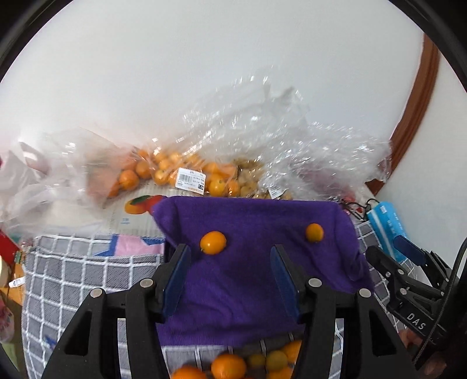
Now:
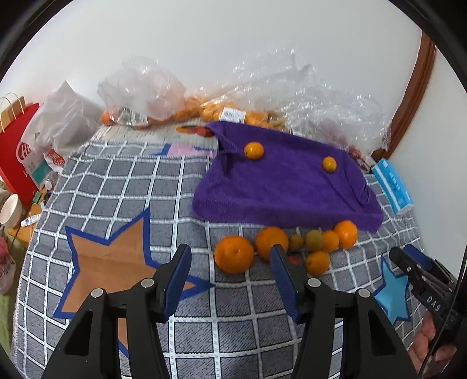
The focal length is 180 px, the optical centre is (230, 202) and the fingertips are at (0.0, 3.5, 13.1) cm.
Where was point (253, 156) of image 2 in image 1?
[212, 251]
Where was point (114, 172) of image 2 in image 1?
[69, 277]
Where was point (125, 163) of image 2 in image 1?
[76, 266]
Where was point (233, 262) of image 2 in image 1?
out of view
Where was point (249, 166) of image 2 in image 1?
[209, 262]
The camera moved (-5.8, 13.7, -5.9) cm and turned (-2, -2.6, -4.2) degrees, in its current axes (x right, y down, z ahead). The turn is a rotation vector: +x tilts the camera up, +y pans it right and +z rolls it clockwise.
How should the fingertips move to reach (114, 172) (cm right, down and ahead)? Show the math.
In image 1: (69, 277)
Lens distortion: too large to triangulate
Depth by eye ≈ 24.1 cm
Right of the camera ≈ -18.5 cm
Down from the camera ≈ -4.8 cm
Offset = (right, down, depth) − fingertips = (-18.5, -4.8, 24.1) − (0.0, 3.5, 13.1) = (-18.5, -8.3, 11.0) cm
Between the fingers? no
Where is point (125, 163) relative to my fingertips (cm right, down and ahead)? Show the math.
In image 1: (76, 266)
Lens distortion: too large to triangulate
Depth by eye ≈ 25.5 cm
Right of the camera ≈ -17.3 cm
Down from the camera ≈ -6.3 cm
Offset = (right, down, depth) − fingertips = (-17.3, -6.3, 25.5) − (0.0, 3.5, 13.1) = (-17.3, -9.8, 12.4) cm
Between the fingers? no
